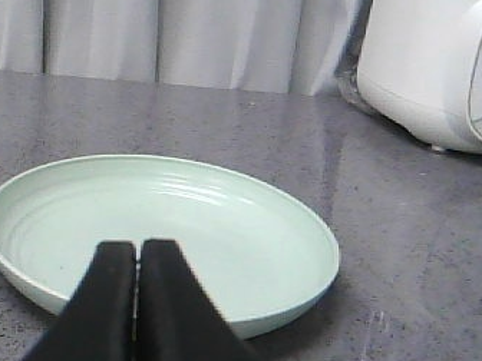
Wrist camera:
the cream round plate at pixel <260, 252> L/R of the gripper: Right.
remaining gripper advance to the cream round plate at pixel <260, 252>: 25.6 cm.
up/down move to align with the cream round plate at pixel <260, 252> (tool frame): 15.3 cm down.
